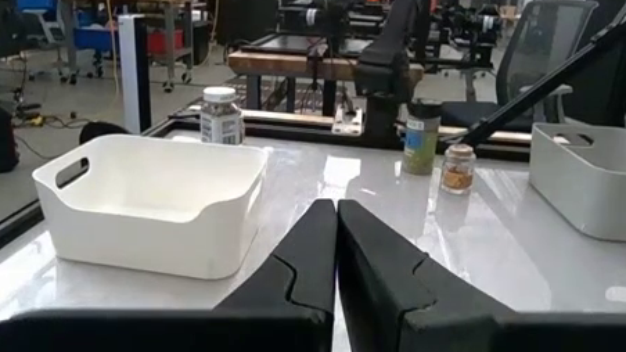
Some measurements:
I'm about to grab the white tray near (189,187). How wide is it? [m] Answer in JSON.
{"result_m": 0.18}
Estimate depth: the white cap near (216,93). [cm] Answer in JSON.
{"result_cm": 54}
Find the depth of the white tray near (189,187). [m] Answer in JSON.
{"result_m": 0.49}
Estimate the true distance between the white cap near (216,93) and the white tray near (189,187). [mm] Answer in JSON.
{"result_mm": 120}
